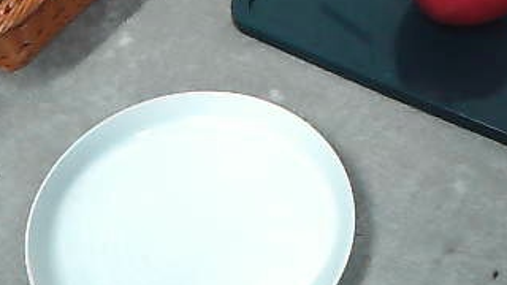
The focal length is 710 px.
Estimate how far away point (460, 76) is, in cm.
42.7
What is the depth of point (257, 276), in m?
0.385
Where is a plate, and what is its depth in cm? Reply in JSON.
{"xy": [189, 233], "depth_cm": 40.9}
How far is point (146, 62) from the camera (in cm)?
49.8
